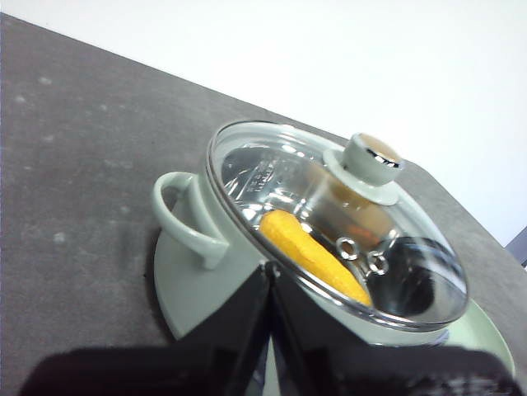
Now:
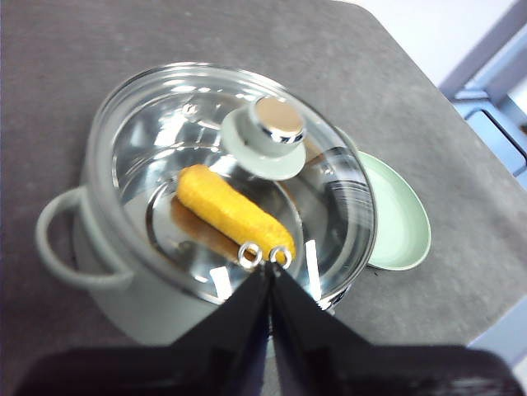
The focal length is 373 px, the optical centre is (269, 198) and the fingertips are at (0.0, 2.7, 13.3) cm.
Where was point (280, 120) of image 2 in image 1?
[381, 149]
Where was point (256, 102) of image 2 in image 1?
[360, 135]
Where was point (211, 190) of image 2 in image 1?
[292, 230]
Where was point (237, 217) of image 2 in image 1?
[315, 260]
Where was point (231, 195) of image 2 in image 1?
[311, 241]
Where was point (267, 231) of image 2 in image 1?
[344, 280]
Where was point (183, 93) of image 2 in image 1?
[281, 151]
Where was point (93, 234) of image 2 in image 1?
[198, 209]
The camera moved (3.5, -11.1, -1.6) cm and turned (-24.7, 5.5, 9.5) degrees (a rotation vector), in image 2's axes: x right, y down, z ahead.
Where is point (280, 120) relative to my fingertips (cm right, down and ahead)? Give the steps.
In image 1: (381, 149)
Lens distortion: small
Corrected for the turn = (381, 149) rotated by (24.7, -5.5, -9.5) degrees = (333, -51)
Parallax in y = -51 - 120 = -171 px
Pixels from centre = -51 - 198 = -249 px
Depth = (focal length × move down - pixels from centre × move ahead) / parallax = (373 × (-11.1) - (-249) × (-1.6)) / (-171) = (-4140.3 - 398.4) / (-171) = -4538.7 / (-171) = 26.5 cm
Right of the camera = (x - centre x) × depth / focal length = (280 - 269) × 26.5 / 373 = 0.8 cm
Down from the camera = (y - centre y) × depth / focal length = (120 - 198) × 26.5 / 373 = -5.5 cm
Offset = (right, down, depth) - fingertips = (0.8, -5.5, 26.5) - (0.0, 2.7, 13.3) = (0.8, -8.2, 13.2) cm
Between the fingers? no
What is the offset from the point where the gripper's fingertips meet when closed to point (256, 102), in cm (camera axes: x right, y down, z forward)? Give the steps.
In image 1: (360, 135)
Lens distortion: small
Corrected for the turn = (360, 135) rotated by (24.7, -5.5, -9.5) degrees = (308, -67)
Parallax in y = -67 - 102 = -169 px
Pixels from centre = -67 - 198 = -265 px
Depth = (focal length × move down - pixels from centre × move ahead) / parallax = (373 × (-11.1) - (-265) × (-1.6)) / (-169) = (-4140.3 - 424) / (-169) = -4564.3 / (-169) = 27.0 cm
Right of the camera = (x - centre x) × depth / focal length = (256 - 269) × 27.0 / 373 = -0.9 cm
Down from the camera = (y - centre y) × depth / focal length = (102 - 198) × 27.0 / 373 = -6.9 cm
Offset = (right, down, depth) - fingertips = (-0.9, -6.9, 27.0) - (0.0, 2.7, 13.3) = (-0.9, -9.6, 13.7) cm
Between the fingers? no
